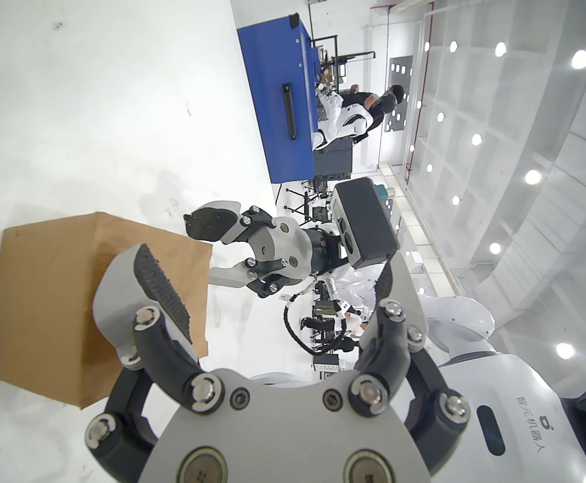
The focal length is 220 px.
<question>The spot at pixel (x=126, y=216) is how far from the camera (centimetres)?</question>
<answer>about 19.0 centimetres</answer>
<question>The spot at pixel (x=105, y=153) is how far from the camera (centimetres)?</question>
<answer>about 17.1 centimetres</answer>
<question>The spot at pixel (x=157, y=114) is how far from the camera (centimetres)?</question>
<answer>about 22.7 centimetres</answer>
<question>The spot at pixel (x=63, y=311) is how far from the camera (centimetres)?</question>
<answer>about 8.8 centimetres</answer>
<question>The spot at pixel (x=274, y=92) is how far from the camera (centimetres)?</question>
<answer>about 56.4 centimetres</answer>
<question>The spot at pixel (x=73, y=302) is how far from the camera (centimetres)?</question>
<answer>about 8.8 centimetres</answer>
